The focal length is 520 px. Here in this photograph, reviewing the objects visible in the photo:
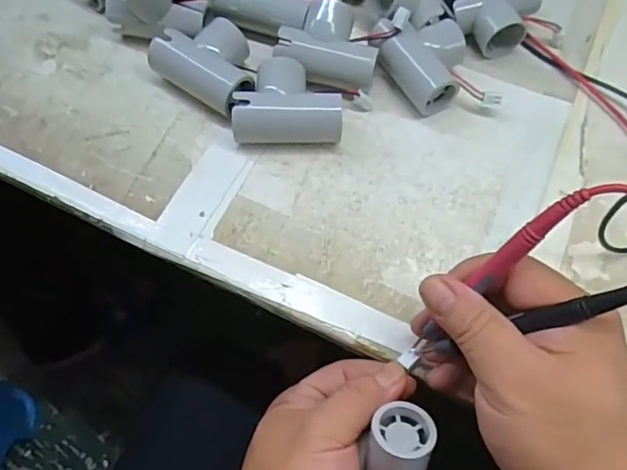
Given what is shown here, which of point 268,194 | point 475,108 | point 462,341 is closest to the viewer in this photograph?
point 462,341

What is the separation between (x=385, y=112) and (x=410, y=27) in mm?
65

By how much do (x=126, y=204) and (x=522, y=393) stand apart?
0.864 ft

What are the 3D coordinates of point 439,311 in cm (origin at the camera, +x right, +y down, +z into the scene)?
(6.2, 3.8, 25.5)

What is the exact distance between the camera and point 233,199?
34.9 cm

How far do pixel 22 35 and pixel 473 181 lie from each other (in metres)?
0.365

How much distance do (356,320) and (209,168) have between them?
5.76 inches

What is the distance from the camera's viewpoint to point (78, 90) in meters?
0.391

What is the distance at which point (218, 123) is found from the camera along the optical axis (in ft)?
1.243

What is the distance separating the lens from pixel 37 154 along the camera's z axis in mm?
365

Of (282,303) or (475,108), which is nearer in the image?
(282,303)

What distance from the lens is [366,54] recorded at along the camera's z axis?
370 millimetres

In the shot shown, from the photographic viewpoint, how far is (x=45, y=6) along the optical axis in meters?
0.429

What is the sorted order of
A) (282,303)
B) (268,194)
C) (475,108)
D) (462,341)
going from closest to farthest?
1. (462,341)
2. (282,303)
3. (268,194)
4. (475,108)

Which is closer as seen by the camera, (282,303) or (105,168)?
(282,303)

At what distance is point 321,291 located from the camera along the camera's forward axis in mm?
323

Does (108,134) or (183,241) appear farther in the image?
(108,134)

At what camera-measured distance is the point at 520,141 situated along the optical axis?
0.374 m

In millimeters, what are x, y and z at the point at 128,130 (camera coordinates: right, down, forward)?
(-131, -74, 373)

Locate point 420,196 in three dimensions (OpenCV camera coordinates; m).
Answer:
(0.073, -0.026, 0.354)

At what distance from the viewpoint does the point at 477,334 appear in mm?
238

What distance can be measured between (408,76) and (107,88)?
0.735 feet

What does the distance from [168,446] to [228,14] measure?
0.371 m
